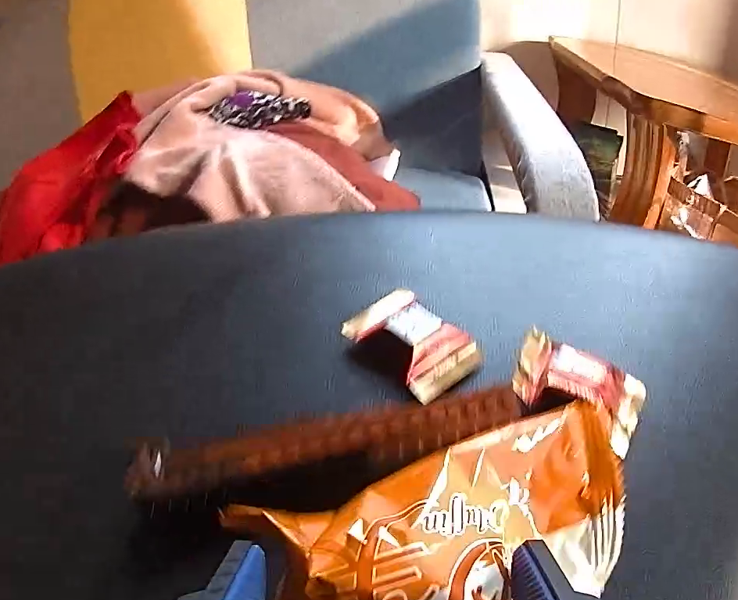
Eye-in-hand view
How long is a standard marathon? About 42.2 kilometres
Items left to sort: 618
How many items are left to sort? 618 items
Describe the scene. A dark round-edged table holds two small wrapped sweets, a long brown ridged object and a shiny orange packet. Behind it, clothes or fabrics in red and pink are piled on a blue-grey seat with a light armrest. A wooden piece of furniture stands to the right, and sunlight falls across the room.
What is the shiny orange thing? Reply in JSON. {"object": "muffin packet"}
Depth reading at the long brown comb-like bar @ (324, 453) in centimetres? Answer in a sentence. The long brown comb-like bar @ (324, 453) lies at roughly 16.8 cm from the camera.
